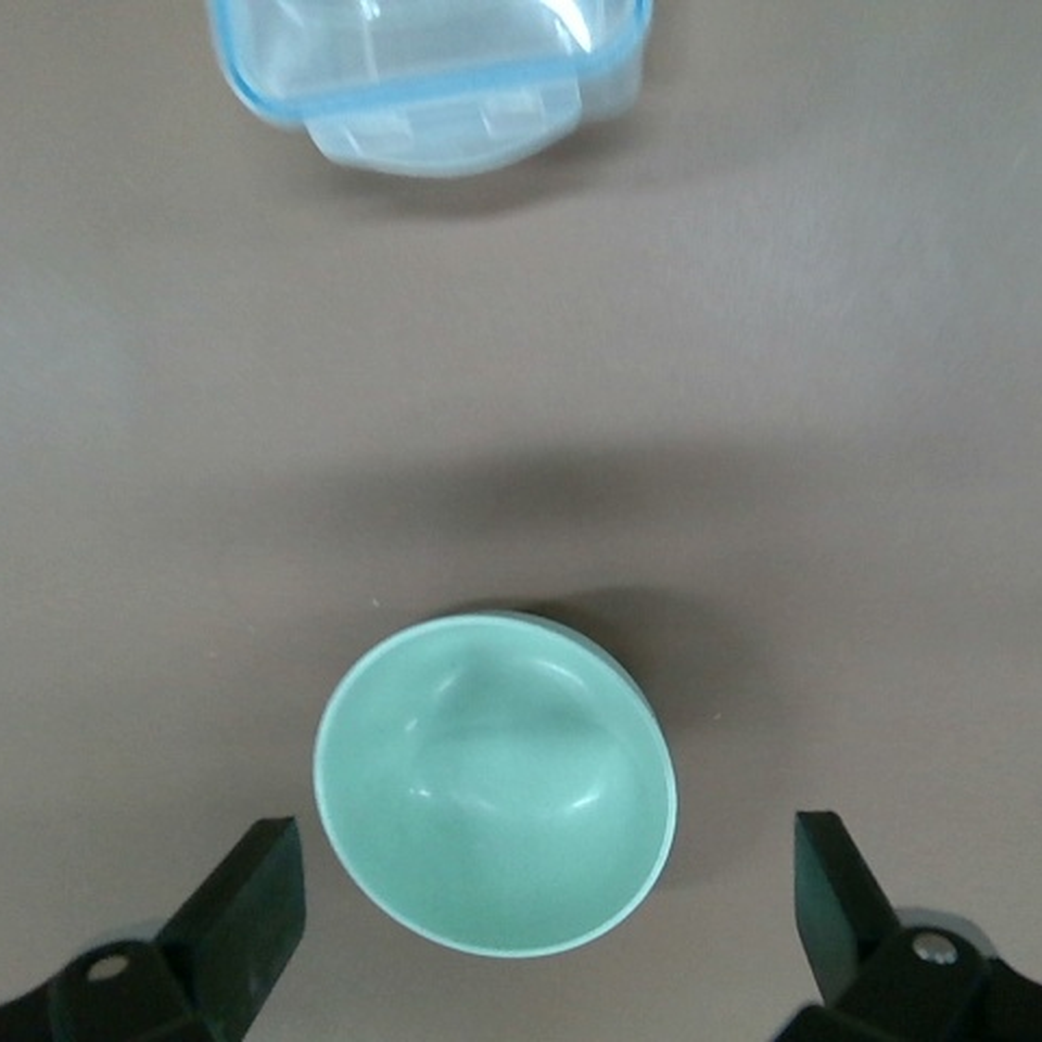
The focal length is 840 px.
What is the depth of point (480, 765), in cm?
35.0
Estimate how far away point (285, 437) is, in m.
0.34
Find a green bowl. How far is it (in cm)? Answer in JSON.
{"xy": [496, 782], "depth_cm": 35.1}
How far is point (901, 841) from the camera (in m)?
0.34
